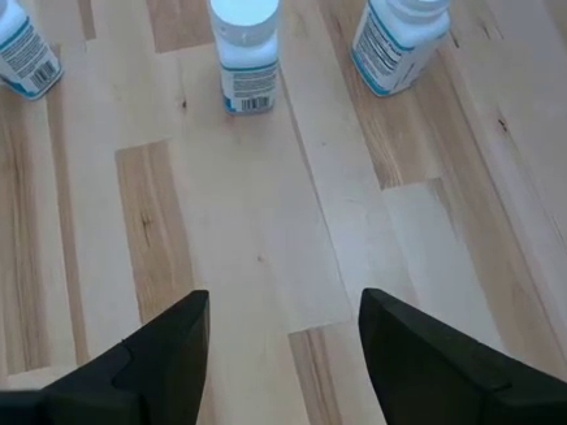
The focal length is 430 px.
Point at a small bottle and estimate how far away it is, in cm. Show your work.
Position in the image: (239, 43)
Opposite edges: (219, 57), (277, 57)
Apparent span = 277 - 219 = 58 px
Real span ≈ 3.5 cm
Distance = focal length · real span / apparent span = 430 · 3.5 / 58 = 25.9 cm
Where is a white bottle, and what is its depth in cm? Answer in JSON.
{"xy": [405, 25], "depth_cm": 25.2}
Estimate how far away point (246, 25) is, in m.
0.231
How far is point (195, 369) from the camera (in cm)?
8.8
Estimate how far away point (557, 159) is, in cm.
29.6
